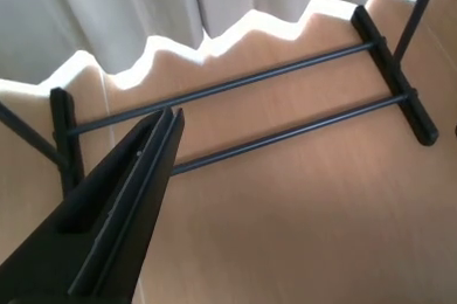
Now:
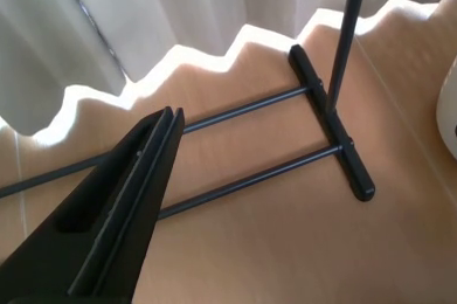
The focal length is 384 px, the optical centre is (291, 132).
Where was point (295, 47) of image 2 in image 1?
[359, 8]
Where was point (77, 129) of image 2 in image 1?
[156, 74]
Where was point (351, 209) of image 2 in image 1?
[413, 153]
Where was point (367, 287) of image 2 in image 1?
[432, 219]
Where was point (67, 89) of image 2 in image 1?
[149, 39]
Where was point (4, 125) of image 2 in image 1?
[91, 63]
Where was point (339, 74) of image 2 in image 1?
[412, 26]
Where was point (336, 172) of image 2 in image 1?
[399, 119]
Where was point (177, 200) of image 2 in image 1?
[253, 138]
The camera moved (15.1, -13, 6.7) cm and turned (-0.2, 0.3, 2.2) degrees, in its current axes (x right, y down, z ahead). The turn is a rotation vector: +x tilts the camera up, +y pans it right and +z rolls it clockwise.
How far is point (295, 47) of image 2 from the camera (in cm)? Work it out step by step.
Match in image 1: (359, 8)
Lens distortion: small
Corrected for the turn = (359, 8) rotated by (0.2, -0.3, -2.2) degrees = (352, 4)
Parallax in x = 352 - 295 = 57 px
Pixels from centre = 352 - 291 = 61 px
Depth = (focal length * move right - pixels from centre * move ahead) / parallax = (384 * 15.1 - 61 * 6.7) / 57 = (5798.4 - 408.7) / 57 = 5389.7 / 57 = 94.6 cm
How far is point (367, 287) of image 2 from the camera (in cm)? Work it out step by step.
Match in image 1: (432, 219)
Lens distortion: small
Corrected for the turn = (432, 219) rotated by (0.2, -0.3, -2.2) degrees = (433, 212)
Parallax in y = 212 - 287 = -75 px
Pixels from centre = 212 - 132 = 80 px
Depth = (focal length * move down - pixels from centre * move ahead) / parallax = (384 * (-13) - 80 * 6.7) / (-75) = (-4992 - 536) / (-75) = -5528 / (-75) = 73.7 cm
